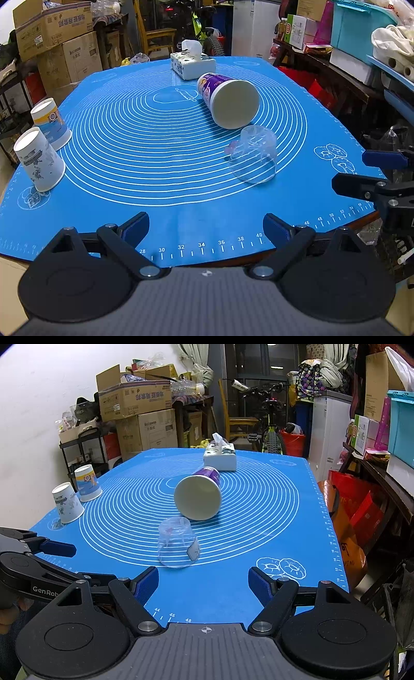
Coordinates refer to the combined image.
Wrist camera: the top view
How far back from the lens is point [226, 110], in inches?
~11 inches
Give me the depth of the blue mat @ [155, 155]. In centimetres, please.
~26 centimetres
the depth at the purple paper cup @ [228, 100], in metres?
~0.26 metres
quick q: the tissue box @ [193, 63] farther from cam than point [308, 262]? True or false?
true
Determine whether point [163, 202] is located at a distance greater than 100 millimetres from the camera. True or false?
true
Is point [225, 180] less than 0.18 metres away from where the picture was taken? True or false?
false
